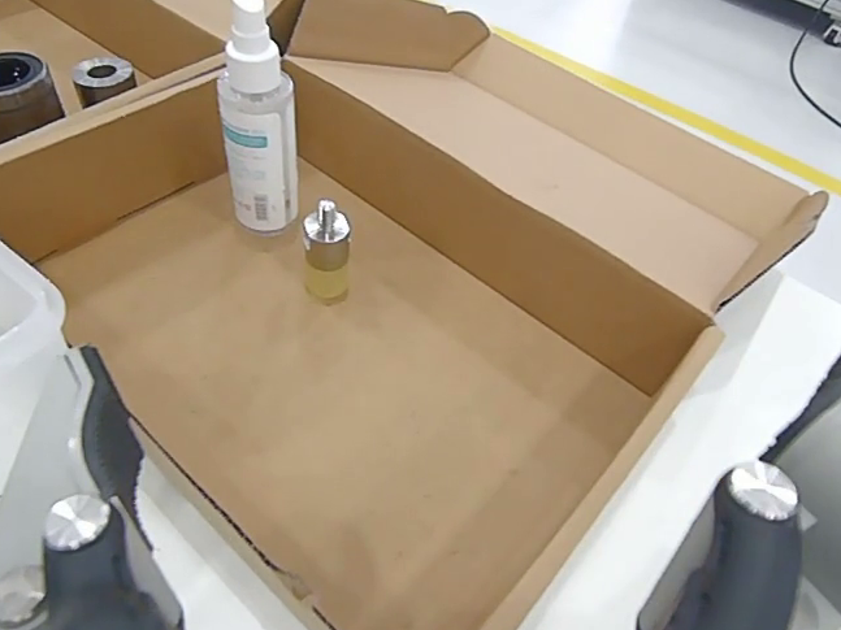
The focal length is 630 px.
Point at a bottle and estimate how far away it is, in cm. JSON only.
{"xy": [258, 96], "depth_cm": 32.8}
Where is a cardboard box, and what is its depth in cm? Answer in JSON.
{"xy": [408, 453], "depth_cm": 31.4}
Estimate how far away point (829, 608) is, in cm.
8.2
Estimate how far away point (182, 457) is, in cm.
29.4
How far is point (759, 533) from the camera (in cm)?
7.7
